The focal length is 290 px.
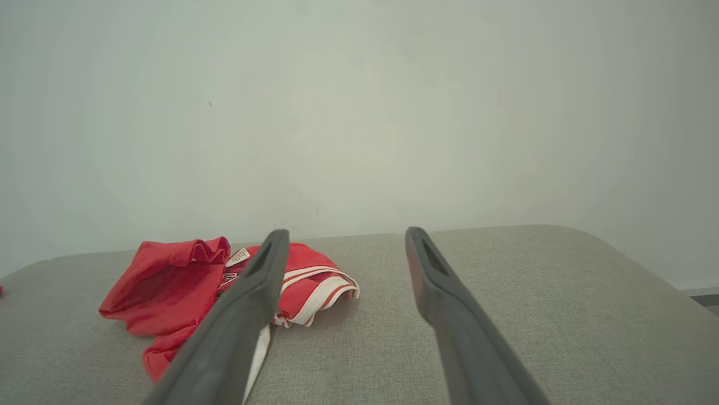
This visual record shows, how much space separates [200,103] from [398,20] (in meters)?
0.420

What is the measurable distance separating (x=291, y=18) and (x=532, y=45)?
1.456 ft

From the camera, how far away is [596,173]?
608 mm

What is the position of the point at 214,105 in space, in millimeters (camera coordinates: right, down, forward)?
(-298, -198, 614)

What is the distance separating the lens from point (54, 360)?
0.273 m

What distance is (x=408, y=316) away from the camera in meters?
0.297

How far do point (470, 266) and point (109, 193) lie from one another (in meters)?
0.813

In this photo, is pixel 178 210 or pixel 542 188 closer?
pixel 542 188

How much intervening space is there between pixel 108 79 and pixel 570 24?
90.2 centimetres

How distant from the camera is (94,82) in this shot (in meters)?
0.613

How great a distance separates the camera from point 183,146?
642mm

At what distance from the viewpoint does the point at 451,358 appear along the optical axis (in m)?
0.067

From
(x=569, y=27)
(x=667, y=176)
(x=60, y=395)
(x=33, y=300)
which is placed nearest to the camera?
(x=60, y=395)

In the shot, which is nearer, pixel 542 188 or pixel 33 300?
pixel 33 300

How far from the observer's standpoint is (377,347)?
264 millimetres

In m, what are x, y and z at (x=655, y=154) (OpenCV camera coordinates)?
(0.607, -0.099, 0.585)

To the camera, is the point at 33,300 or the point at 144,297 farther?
the point at 33,300

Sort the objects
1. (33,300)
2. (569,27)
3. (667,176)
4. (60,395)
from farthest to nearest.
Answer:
(667,176) → (569,27) → (33,300) → (60,395)

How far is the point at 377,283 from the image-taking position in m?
0.355

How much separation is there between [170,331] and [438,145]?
545 millimetres

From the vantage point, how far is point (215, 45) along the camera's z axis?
1.909 feet

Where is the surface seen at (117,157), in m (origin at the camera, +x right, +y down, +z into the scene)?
(-0.550, -0.104, 0.658)

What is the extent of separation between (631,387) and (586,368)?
1.26 inches
